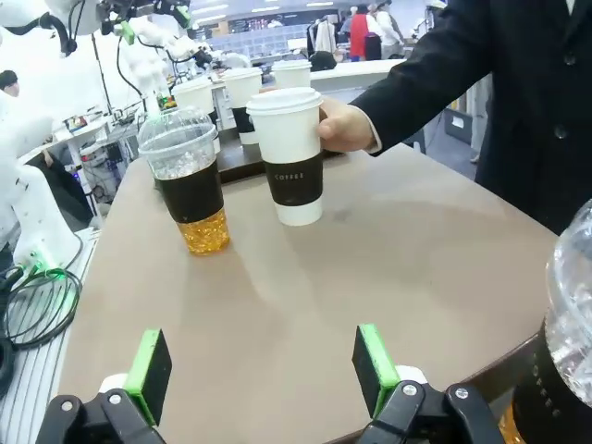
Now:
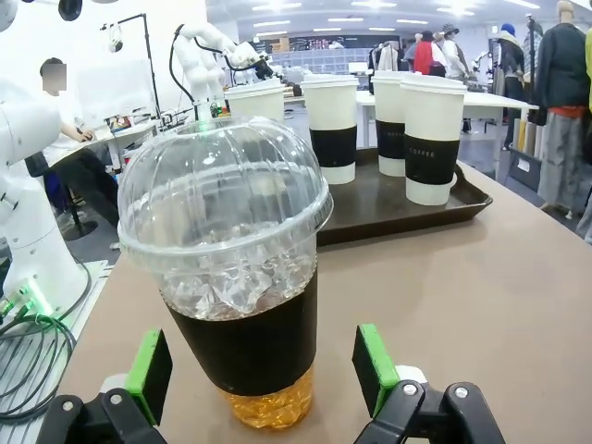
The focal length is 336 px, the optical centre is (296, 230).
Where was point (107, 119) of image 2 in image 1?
[65, 121]
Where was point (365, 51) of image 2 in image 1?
[304, 27]
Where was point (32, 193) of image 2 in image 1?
[37, 177]
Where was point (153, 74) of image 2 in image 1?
[102, 74]
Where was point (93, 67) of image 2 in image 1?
[48, 74]
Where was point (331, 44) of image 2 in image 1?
[270, 23]
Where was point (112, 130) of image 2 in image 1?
[70, 130]
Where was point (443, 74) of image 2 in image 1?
[379, 43]
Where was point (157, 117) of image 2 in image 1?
[109, 113]
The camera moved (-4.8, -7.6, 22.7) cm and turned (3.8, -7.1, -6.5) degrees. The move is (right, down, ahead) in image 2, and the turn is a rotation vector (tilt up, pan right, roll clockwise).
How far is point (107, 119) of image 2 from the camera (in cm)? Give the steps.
Same point in image 1: (65, 121)
Lens distortion: too large to triangulate
Estimated depth ≈ 177.4 cm
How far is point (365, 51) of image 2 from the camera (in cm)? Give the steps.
Same point in image 1: (304, 27)
Lens distortion: too large to triangulate
Estimated depth ≈ 539.9 cm
